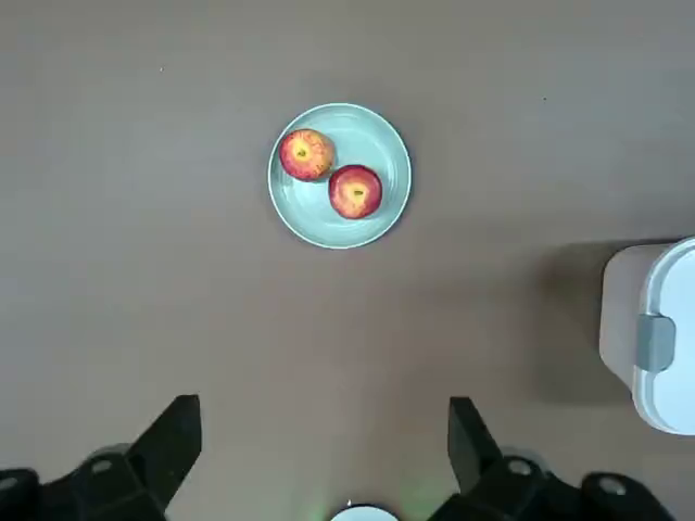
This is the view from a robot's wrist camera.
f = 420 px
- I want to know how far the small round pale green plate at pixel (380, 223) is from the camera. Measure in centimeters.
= 60.4
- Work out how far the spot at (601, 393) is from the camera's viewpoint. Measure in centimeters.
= 65.0
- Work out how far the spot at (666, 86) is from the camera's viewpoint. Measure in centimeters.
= 56.6
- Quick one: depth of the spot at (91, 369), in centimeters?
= 67.9
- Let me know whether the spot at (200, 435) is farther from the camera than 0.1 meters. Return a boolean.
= True
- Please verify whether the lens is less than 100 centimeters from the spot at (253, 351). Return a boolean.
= True
